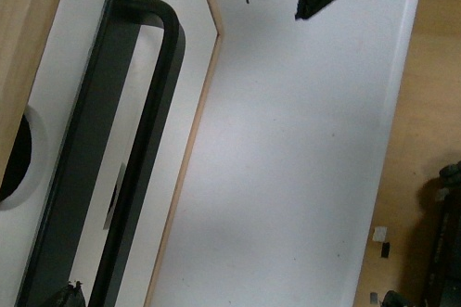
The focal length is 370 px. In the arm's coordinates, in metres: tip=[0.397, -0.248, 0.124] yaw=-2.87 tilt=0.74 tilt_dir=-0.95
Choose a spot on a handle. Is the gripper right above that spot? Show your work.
Handle: at (132, 159)
Spot straight below the gripper: (274, 276)
Gap right in the picture ≈ -0.051 m
Gap up in the picture ≈ 0.054 m
Picture right, in the arm's axes = (cos(yaw), sin(yaw)) = (cos(-2.87), sin(-2.87)) = (-0.963, -0.268)
Picture up, in the arm's axes = (-sin(yaw), cos(yaw)) = (0.268, -0.963)
Move = gap right · picture right + gap up · picture up = -0.051 · (-0.963, -0.268) + 0.054 · (0.268, -0.963) = (0.064, -0.038) m
Goal = tip + move = (0.397, -0.248) + (0.064, -0.038) = (0.461, -0.286) m
Length of the move = √(0.064² + (-0.038)²) = 0.074 m
Lined up (within 0.02 m)? 0.074 ≥ 0.02, so no
